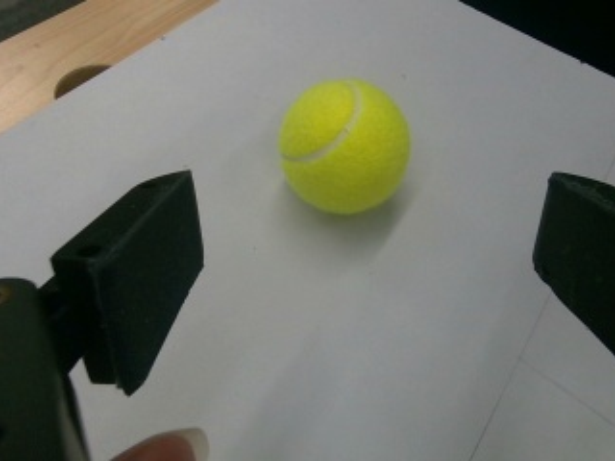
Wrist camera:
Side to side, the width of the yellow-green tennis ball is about 0.060 meters.
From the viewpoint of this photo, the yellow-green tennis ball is 0.182 meters away.
